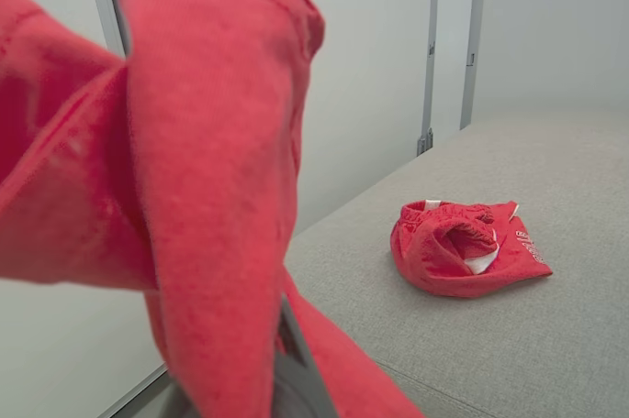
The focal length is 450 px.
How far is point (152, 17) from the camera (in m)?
0.07
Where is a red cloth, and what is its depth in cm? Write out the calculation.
Position in the image: (464, 249)
Endpoints: (470, 297), (471, 205)
Apparent span = sqrt((471 - 470)**2 + (297 - 205)**2) = 92 px
True span ~ 9.6 cm
Distance from the camera = focal length * true span / apparent span = 450 * 9.6 / 92 = 47.0 cm
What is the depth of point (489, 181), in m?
0.71
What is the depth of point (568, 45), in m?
1.11
